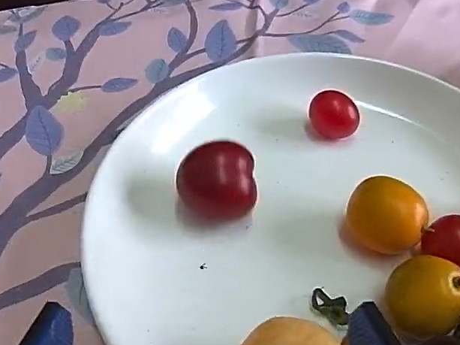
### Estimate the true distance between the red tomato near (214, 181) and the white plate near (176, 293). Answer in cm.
5.5 cm

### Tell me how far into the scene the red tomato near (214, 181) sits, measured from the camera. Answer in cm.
21.3 cm

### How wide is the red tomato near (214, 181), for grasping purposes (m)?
0.036 m

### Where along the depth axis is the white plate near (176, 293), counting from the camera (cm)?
21.1 cm

